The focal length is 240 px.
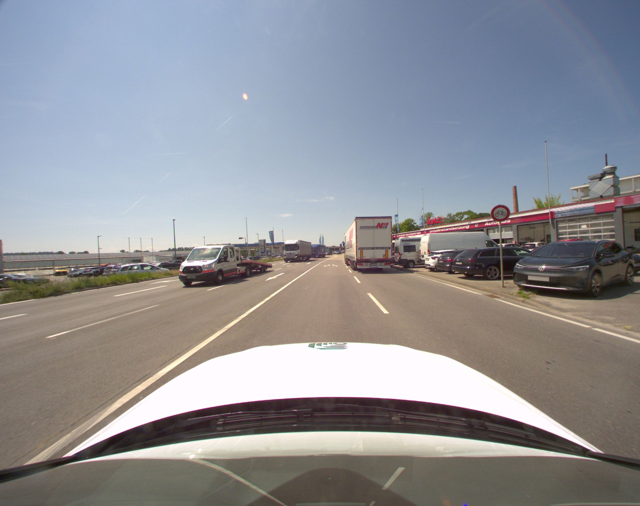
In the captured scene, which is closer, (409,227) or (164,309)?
(164,309)

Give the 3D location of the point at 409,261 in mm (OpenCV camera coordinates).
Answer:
(7353, 807, 20855)

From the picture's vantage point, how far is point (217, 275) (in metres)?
12.8

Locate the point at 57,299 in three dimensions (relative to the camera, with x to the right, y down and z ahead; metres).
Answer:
(-11.03, 1.96, 9.88)

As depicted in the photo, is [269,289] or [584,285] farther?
[269,289]

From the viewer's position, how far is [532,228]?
108ft

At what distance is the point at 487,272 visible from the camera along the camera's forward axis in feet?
34.4

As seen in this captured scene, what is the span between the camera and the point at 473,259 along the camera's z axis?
35.1ft

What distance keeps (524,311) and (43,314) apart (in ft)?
43.9

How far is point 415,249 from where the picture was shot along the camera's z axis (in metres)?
20.8

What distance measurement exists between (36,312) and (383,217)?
53.3 ft

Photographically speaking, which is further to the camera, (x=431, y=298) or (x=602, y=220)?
(x=602, y=220)

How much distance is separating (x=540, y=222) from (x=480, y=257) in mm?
24216

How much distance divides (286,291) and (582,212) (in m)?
30.8

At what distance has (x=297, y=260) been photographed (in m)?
41.8

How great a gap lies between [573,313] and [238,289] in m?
10.7

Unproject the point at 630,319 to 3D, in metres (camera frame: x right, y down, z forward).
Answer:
(6.09, 1.34, 4.77)

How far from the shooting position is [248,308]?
6.57m

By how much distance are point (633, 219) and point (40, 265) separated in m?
118

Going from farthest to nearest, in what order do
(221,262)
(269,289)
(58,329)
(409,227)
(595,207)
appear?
(409,227), (595,207), (221,262), (269,289), (58,329)

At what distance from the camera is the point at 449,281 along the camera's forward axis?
11.1m

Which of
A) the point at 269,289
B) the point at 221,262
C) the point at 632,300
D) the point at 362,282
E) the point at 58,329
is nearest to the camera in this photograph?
the point at 58,329

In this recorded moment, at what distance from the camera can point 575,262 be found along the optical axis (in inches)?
274
